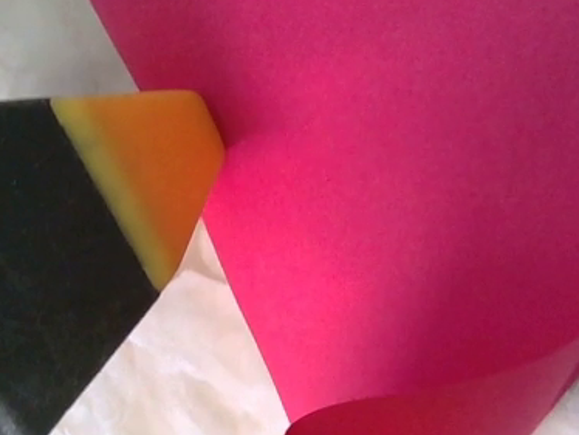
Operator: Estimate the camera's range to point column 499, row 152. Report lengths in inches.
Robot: 3.4 inches
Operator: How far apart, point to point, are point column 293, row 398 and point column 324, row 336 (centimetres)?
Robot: 2.3 centimetres
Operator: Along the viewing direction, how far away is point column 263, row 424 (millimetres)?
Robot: 152 millimetres
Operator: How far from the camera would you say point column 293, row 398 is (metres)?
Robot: 0.138 metres
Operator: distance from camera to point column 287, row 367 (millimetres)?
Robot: 136 millimetres
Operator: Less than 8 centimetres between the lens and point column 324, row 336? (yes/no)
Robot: No
